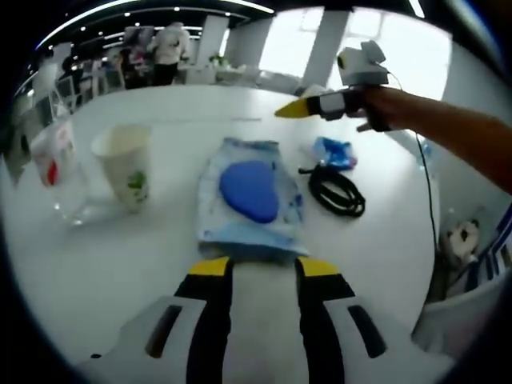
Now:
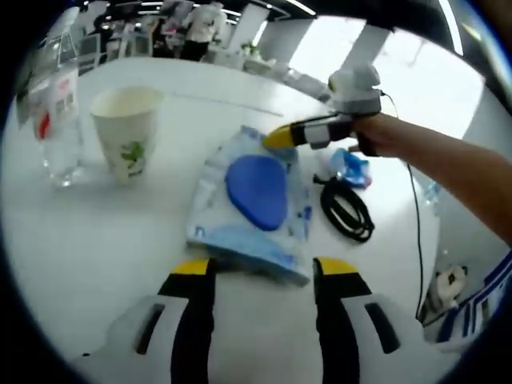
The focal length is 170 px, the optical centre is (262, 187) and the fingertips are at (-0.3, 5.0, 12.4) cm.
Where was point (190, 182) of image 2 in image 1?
[190, 196]
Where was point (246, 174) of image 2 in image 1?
[237, 179]
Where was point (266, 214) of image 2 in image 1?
[261, 209]
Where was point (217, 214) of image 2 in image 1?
[219, 217]
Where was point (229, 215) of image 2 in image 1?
[229, 216]
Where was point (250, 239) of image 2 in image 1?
[252, 232]
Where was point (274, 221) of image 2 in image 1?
[269, 213]
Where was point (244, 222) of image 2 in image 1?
[243, 219]
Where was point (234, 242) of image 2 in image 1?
[239, 236]
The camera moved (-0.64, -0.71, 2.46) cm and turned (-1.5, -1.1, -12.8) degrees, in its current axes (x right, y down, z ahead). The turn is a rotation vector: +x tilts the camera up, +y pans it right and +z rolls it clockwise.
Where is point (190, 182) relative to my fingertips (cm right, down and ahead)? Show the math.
Match in image 1: (190, 196)
Lens distortion: small
Without the rotation = (190, 196) rotated by (1.5, 1.1, 12.8) degrees = (194, 176)
Parallax in y = 176 - 182 = -6 px, too small to triangulate
Depth ≈ 16.4 cm
Right of the camera ≈ -7.4 cm
Down from the camera ≈ -0.6 cm
Offset = (right, down, depth) - fingertips = (-7.4, -0.6, 16.4) - (-0.3, 5.0, 12.4) = (-7.1, -5.6, 4.0) cm
Would the fingertips close on that exact spot? no
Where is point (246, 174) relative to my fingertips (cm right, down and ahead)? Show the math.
Match in image 1: (237, 179)
Lens distortion: small
Without the rotation = (237, 179) rotated by (1.5, 1.1, 12.8) degrees = (243, 170)
Parallax in y = 170 - 174 = -4 px, too small to triangulate
Depth ≈ 18.6 cm
Right of the camera = (x - centre x) * depth / focal length = (246 - 262) * 18.6 / 170 = -1.8 cm
Down from the camera = (y - centre y) * depth / focal length = (174 - 187) * 18.6 / 170 = -1.4 cm
Offset = (right, down, depth) - fingertips = (-1.8, -1.4, 18.6) - (-0.3, 5.0, 12.4) = (-1.5, -6.4, 6.2) cm
Would the fingertips close on that exact spot? no
